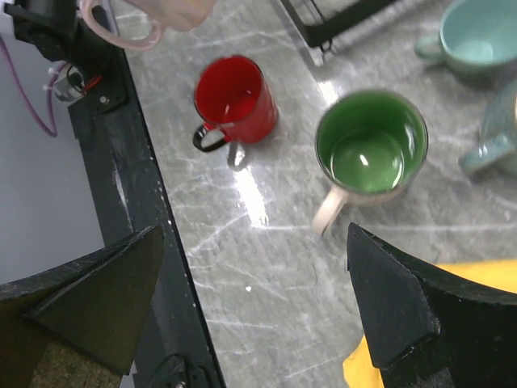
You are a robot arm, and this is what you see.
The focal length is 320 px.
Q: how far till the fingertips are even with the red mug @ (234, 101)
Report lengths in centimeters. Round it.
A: around 30 centimeters
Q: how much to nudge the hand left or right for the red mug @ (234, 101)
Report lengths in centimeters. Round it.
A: left: 4 centimeters
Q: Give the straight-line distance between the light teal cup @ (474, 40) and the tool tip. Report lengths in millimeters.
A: around 397 millimeters
